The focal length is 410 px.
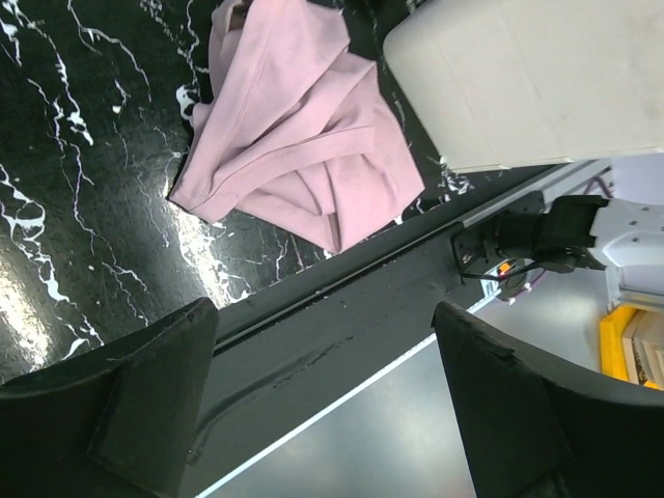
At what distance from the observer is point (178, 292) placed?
37.0 cm

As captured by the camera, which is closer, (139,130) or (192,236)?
(139,130)

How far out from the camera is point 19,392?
0.186 ft

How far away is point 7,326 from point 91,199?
0.115 m

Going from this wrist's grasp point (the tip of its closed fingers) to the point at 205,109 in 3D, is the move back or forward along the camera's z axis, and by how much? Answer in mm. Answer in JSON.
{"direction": "forward", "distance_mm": 188}

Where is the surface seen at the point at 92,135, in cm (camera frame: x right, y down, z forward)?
(-19.5, -9.5, 32.5)

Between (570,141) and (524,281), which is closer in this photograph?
(570,141)

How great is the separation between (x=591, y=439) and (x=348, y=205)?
36.0 cm

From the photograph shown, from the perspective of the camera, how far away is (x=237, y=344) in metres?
0.401

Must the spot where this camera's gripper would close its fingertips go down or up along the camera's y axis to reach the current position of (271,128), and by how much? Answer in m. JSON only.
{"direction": "up", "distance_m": 0.128}

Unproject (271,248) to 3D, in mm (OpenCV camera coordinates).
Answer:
(-63, -4, 412)

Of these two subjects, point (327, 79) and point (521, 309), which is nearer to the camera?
point (327, 79)

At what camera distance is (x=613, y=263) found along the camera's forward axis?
42.6 centimetres

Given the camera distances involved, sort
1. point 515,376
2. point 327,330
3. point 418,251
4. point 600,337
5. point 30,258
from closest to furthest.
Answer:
point 515,376, point 30,258, point 327,330, point 418,251, point 600,337

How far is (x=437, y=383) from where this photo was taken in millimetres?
547

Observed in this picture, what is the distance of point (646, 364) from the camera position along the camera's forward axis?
733 millimetres

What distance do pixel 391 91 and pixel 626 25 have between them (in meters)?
0.234

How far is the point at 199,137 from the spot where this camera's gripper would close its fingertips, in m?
0.250

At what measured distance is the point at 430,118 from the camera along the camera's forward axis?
48.2cm

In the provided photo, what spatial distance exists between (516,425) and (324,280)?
1.205 feet

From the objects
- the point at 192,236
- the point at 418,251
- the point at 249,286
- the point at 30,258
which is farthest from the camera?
the point at 418,251

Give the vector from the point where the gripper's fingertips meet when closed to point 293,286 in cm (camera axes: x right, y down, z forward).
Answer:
(-4.1, 1.7, 28.1)

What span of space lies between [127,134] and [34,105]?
64mm

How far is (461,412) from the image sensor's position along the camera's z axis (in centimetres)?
12.0

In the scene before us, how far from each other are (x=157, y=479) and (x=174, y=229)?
0.970 ft

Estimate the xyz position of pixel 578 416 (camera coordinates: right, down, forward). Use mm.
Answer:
(40, 26, 65)

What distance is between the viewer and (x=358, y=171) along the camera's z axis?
1.358 feet
